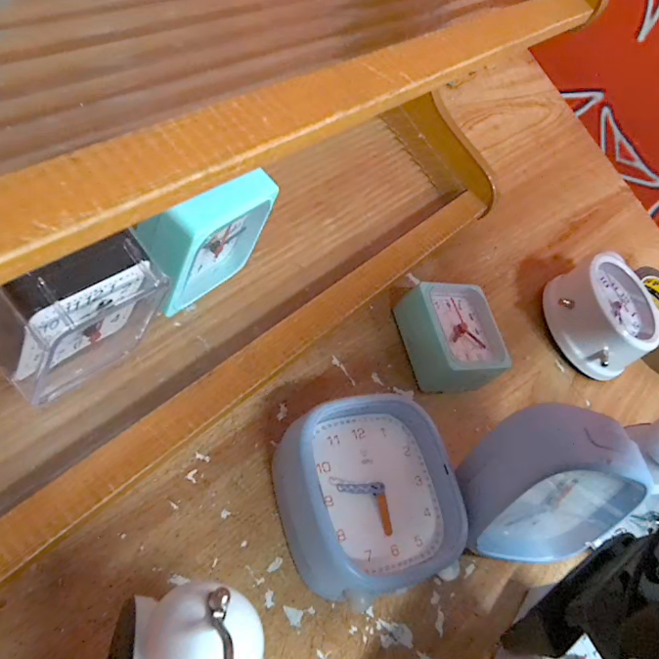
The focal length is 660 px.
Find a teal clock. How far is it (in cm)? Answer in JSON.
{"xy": [443, 313], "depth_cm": 41.7}
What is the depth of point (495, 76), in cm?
64.8
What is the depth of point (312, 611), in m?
0.319
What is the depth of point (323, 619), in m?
0.320
